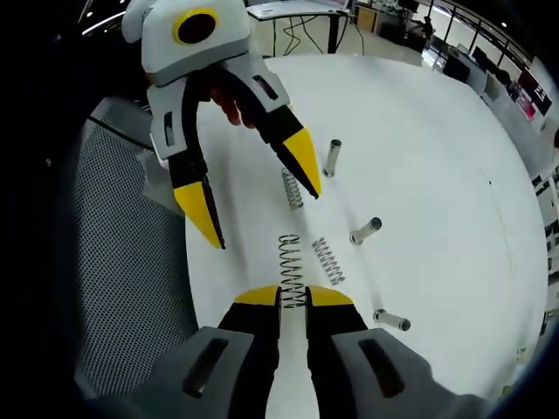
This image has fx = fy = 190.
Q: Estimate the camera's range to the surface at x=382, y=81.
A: around 337 millimetres
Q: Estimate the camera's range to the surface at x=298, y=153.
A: around 121 millimetres
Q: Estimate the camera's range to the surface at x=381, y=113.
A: around 284 millimetres
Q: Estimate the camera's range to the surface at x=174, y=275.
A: around 205 millimetres
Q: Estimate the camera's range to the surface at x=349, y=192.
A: around 223 millimetres
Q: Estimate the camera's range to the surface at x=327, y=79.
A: around 331 millimetres
